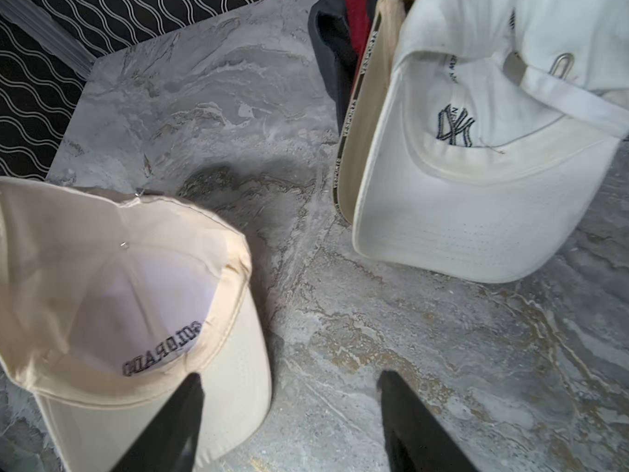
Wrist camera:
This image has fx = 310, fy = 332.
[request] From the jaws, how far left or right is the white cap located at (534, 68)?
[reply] Right 7.3 in
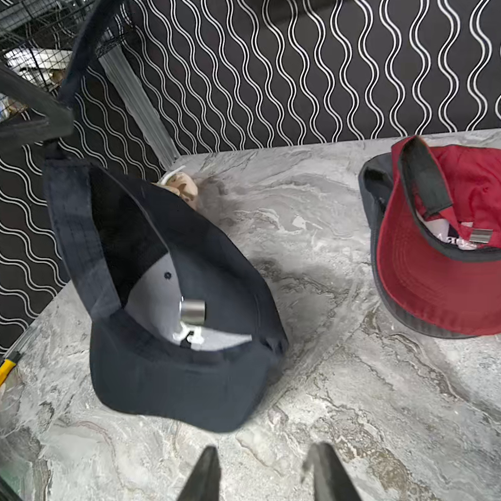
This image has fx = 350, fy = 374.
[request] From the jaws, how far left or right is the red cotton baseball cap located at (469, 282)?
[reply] Right 8.4 in
